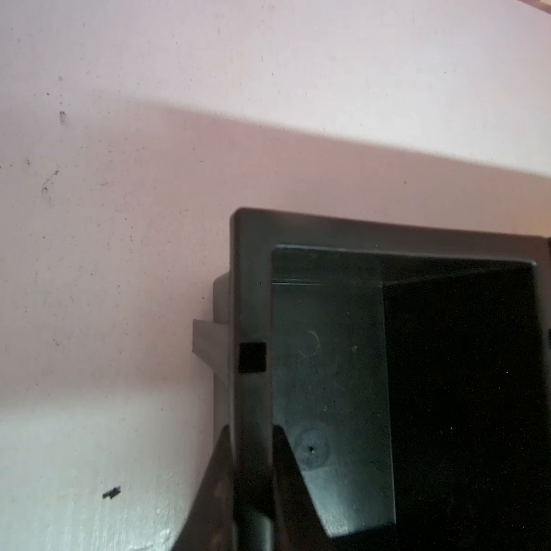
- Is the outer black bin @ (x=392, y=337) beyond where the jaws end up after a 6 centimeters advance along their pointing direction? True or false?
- true
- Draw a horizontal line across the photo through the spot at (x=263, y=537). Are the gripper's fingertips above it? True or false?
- True.
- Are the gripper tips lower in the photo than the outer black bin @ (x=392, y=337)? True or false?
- True.
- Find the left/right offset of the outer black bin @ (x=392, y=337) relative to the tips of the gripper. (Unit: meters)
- For the outer black bin @ (x=392, y=337): 0.081 meters to the right.
